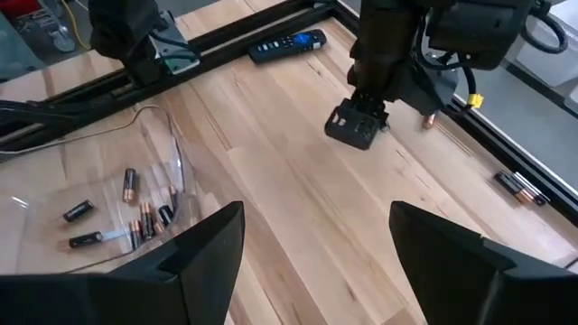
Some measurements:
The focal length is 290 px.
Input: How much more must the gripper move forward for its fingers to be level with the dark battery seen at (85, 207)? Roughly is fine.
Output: about 248 mm
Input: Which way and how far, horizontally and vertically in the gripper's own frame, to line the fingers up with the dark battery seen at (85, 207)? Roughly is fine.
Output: 292 mm left, then 137 mm down
